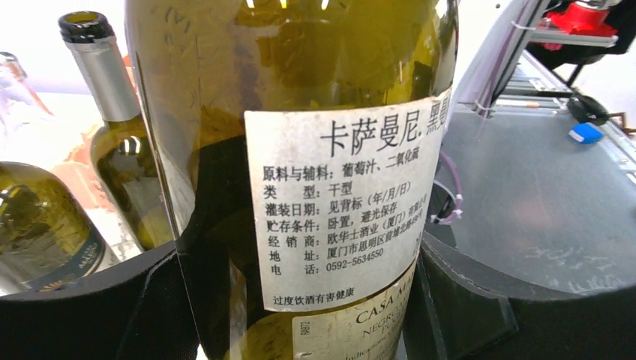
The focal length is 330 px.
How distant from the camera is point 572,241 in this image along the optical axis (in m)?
0.480

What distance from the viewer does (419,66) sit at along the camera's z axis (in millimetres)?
62

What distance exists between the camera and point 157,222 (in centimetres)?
30.1

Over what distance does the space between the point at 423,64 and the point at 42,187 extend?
272 mm

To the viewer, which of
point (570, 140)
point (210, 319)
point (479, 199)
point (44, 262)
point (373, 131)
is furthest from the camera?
point (570, 140)

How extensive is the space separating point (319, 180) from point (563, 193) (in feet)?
2.116

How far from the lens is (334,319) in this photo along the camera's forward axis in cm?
8.0

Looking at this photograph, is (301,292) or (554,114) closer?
(301,292)

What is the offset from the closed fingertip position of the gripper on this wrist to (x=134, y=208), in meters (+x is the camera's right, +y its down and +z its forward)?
(-0.156, 0.002, 0.133)

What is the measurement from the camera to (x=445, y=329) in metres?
0.082

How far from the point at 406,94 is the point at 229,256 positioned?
5.1 cm

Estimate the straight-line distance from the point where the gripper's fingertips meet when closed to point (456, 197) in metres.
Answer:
0.439

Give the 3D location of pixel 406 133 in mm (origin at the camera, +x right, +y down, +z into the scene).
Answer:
(17, -10, 64)

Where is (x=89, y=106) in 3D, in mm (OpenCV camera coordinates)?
(-446, -150, 619)

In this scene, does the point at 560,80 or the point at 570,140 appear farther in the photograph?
the point at 560,80

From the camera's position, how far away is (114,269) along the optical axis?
3.45 inches

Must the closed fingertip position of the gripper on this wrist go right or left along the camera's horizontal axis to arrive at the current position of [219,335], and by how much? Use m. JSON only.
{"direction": "left", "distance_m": 0.020}

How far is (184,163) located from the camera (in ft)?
0.223

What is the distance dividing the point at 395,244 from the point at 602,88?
1.752 meters

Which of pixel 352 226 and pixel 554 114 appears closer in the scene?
pixel 352 226

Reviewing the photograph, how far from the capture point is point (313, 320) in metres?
0.078

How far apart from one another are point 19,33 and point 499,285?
34.31 inches

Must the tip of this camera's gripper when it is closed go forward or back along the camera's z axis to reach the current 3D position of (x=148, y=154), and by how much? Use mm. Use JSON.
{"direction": "forward", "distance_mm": 112}

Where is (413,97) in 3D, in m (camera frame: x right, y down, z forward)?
(0.018, -0.017, 0.063)

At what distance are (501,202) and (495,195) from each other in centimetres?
1.7

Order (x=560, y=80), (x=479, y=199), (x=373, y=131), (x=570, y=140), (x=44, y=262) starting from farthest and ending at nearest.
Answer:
(x=560, y=80) > (x=570, y=140) > (x=479, y=199) > (x=44, y=262) > (x=373, y=131)

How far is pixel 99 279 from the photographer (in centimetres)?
7.9
